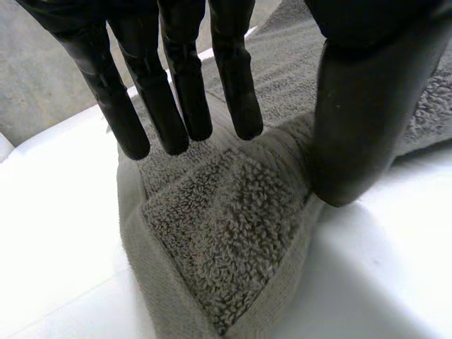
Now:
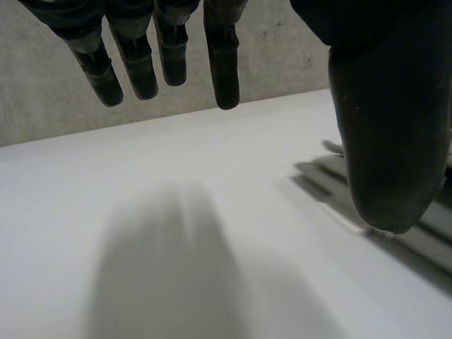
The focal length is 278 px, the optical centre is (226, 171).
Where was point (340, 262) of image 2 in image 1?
out of view
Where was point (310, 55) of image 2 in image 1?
out of view
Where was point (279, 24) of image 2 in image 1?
out of view
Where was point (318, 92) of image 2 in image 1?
out of view
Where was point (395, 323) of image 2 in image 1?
out of view
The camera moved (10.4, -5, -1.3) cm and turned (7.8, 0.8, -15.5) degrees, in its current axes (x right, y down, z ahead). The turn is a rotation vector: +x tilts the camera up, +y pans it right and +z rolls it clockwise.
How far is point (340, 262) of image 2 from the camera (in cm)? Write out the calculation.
Match in image 1: out of view, so can't triangulate
Estimated depth ≈ 20.1 cm
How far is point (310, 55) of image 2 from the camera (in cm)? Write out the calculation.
Match in image 1: out of view, so can't triangulate
Estimated depth ≈ 69.2 cm
